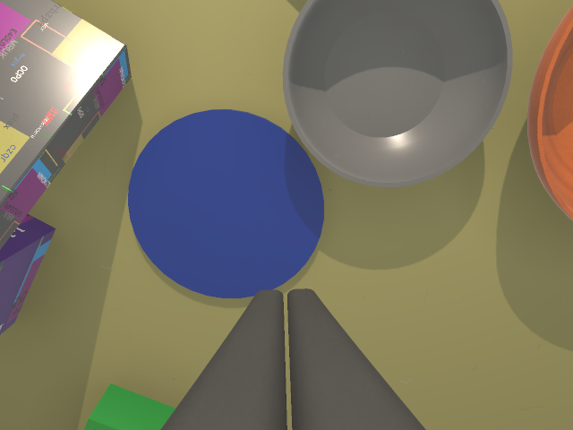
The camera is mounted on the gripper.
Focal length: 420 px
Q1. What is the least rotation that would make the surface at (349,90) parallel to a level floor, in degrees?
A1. 0 deg.

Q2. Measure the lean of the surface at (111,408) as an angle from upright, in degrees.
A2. 0 deg.

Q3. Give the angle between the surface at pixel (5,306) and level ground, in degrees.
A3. 90 deg.

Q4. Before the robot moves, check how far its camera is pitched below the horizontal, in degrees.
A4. 72 deg.

